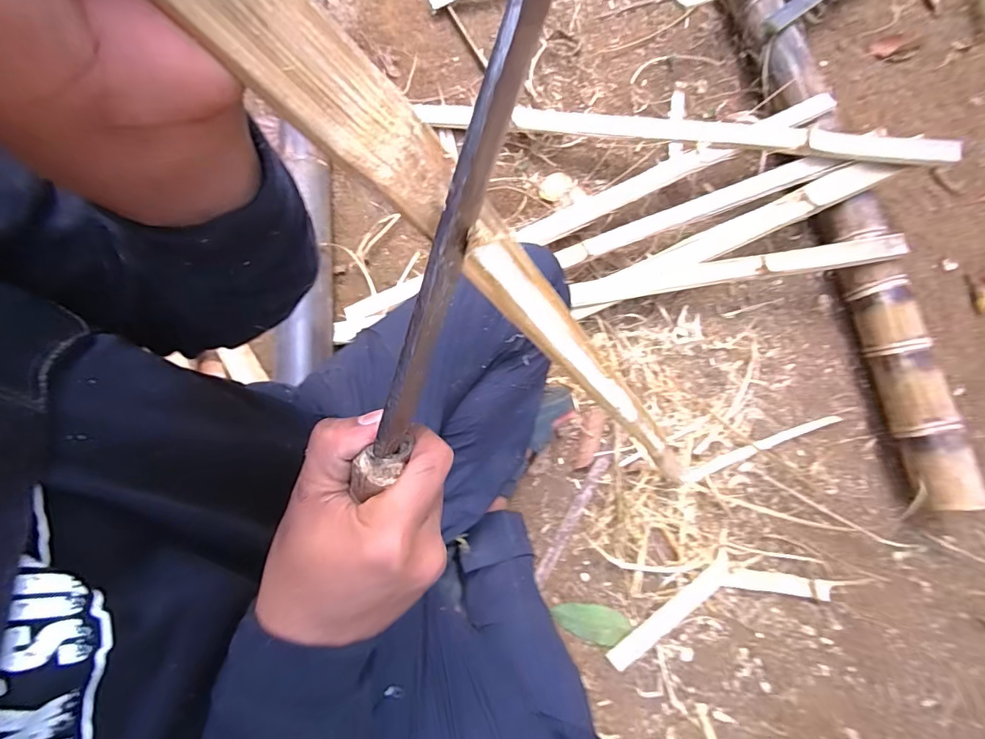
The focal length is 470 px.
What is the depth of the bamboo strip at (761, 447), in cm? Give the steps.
Opposite edges: (681, 480), (835, 415)
True span ≈ 26.5 cm
Span in the image = √((835 − 681)² + (480 − 415)²) = 167 px
Distance from the camera = focal length × true span ÷ span in the image = 470 × 26.5 ÷ 167 = 74.6 cm
